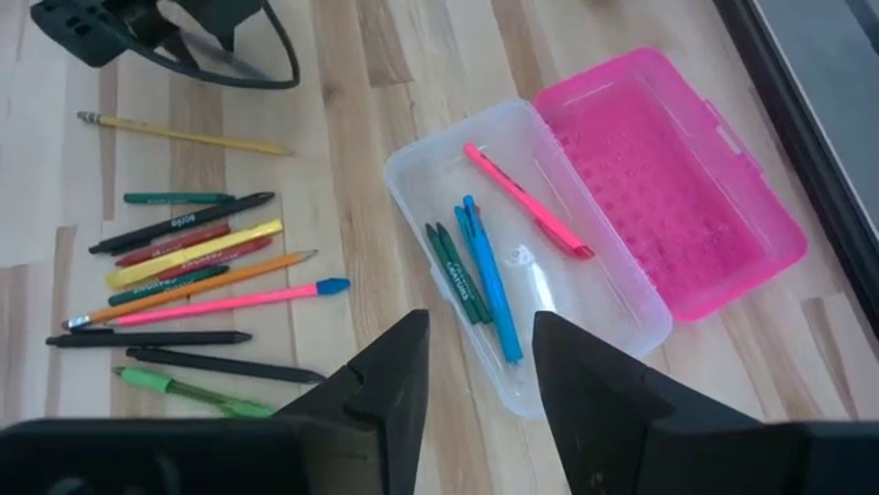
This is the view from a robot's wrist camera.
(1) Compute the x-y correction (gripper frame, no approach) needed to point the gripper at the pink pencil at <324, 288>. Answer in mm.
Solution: Shift 100 millimetres to the left and 90 millimetres down.
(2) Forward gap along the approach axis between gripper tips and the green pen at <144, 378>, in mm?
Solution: I'd say 164 millimetres.
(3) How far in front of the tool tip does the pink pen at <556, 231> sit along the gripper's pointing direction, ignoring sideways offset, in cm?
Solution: About 23.9 centimetres.
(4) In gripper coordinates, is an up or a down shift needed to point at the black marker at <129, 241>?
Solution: It's down in the gripper's frame.
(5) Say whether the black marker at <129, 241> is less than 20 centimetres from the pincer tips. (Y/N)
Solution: N
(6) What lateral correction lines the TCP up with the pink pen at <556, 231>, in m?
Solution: 0.080 metres to the right, roughly.
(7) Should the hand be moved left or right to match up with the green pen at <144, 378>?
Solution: The green pen at <144, 378>? left.
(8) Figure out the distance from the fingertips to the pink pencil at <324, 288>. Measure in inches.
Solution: I estimate 9.8 inches.
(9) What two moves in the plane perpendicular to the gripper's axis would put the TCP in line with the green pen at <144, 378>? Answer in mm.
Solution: Aligning the claw with the green pen at <144, 378> in the gripper's own frame takes 221 millimetres to the left and 139 millimetres down.
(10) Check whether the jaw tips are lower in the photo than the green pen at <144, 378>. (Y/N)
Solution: N.
